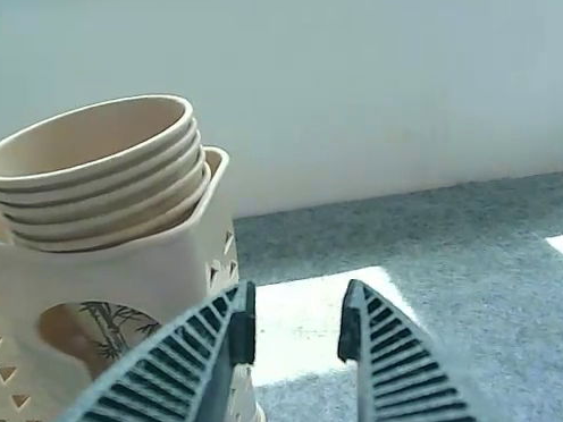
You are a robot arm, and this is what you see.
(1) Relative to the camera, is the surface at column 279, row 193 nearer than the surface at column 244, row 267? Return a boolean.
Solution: false
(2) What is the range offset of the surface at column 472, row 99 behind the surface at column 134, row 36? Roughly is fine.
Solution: ~7 cm
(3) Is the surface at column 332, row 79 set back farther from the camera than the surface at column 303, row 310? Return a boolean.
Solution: true
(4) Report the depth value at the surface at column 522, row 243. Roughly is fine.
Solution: ~42 cm
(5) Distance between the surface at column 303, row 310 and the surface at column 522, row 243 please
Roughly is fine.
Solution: ~19 cm
